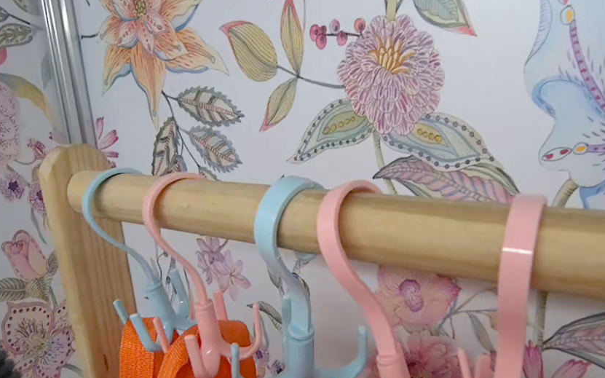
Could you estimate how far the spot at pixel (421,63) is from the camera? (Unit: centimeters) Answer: 44.0
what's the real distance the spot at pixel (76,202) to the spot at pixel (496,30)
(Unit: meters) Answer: 0.330
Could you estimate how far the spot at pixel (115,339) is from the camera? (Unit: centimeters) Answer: 35.2
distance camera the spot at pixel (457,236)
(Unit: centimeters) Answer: 17.9
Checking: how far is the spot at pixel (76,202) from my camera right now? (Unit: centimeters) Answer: 31.0
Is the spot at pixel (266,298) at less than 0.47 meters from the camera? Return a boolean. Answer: false
